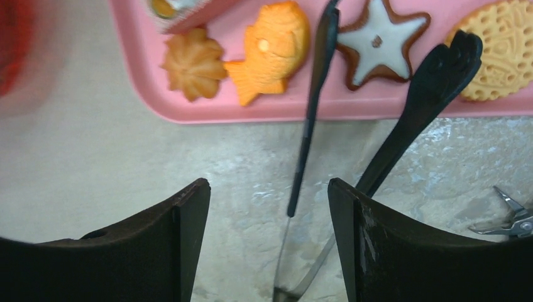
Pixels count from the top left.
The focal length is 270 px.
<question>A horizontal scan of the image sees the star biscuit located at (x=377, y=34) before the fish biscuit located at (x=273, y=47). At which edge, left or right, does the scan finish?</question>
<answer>Left.</answer>
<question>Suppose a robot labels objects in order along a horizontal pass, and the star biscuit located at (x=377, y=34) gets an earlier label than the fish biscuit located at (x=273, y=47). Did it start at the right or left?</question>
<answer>Right.</answer>
